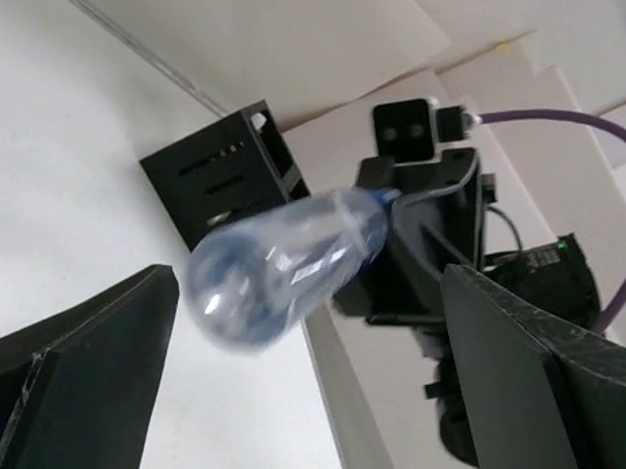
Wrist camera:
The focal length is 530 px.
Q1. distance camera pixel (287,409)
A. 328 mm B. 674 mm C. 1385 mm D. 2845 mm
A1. B

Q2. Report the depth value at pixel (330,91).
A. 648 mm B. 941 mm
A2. B

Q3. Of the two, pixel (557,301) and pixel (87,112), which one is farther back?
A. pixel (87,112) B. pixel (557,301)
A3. A

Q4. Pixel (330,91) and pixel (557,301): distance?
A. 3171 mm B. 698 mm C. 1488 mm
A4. B

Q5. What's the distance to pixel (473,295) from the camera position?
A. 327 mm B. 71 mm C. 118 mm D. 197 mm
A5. C

